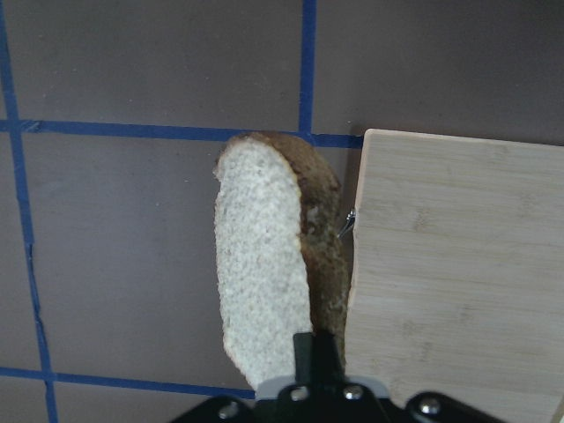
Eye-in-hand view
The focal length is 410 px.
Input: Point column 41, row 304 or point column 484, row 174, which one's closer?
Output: point column 484, row 174
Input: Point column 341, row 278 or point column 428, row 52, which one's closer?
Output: point column 341, row 278
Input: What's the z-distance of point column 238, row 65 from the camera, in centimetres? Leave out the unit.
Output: 30.5
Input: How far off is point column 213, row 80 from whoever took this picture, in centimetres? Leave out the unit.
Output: 31.0
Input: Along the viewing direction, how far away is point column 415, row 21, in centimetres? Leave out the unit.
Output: 28.7
